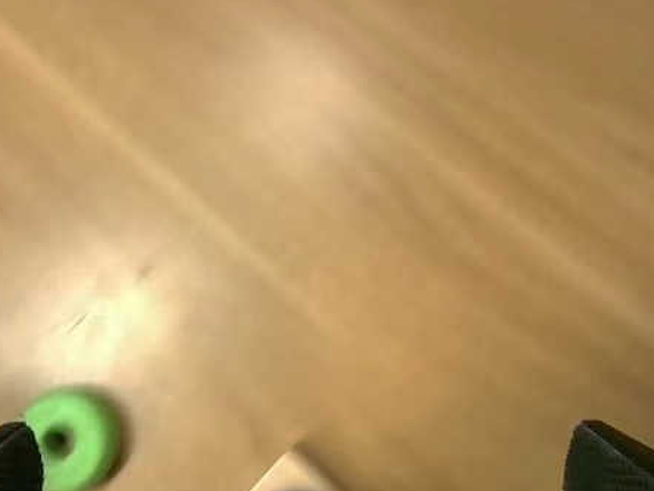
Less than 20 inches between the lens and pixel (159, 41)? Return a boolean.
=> True
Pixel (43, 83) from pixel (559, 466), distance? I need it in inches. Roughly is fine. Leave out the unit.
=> 14
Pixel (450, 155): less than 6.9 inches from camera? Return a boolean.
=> False
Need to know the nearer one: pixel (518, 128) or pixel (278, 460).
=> pixel (278, 460)
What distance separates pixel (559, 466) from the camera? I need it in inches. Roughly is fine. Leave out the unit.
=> 12
